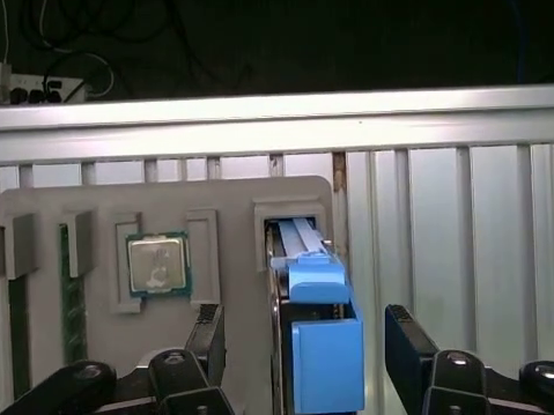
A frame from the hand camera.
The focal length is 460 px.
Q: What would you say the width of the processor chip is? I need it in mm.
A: 34 millimeters
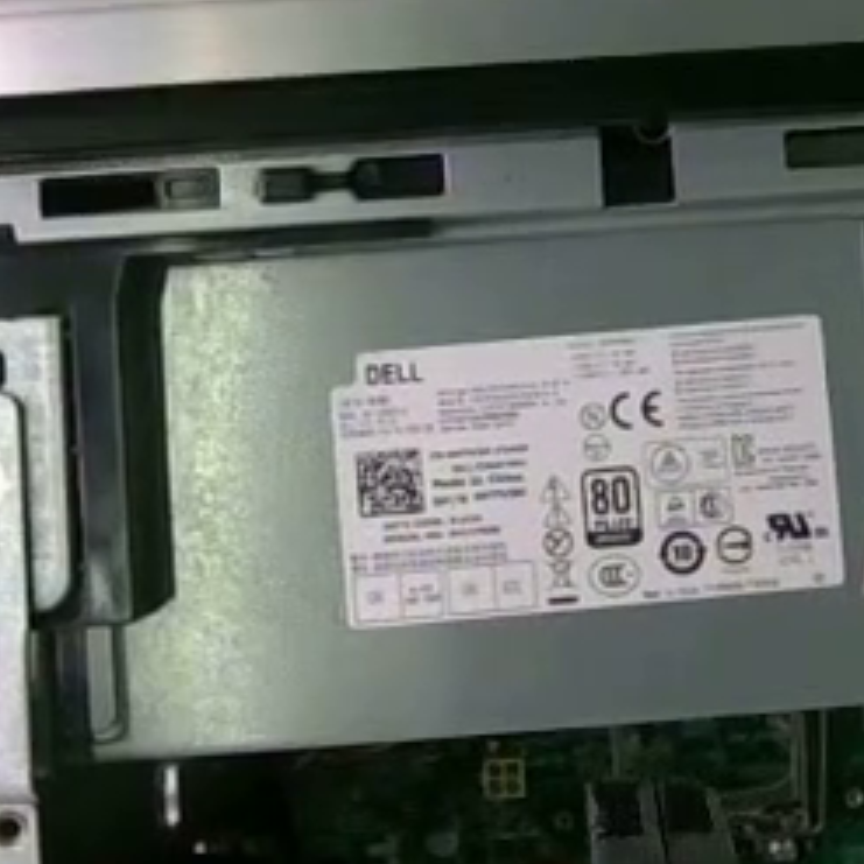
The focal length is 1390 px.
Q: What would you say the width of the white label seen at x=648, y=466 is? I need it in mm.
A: 42 millimeters
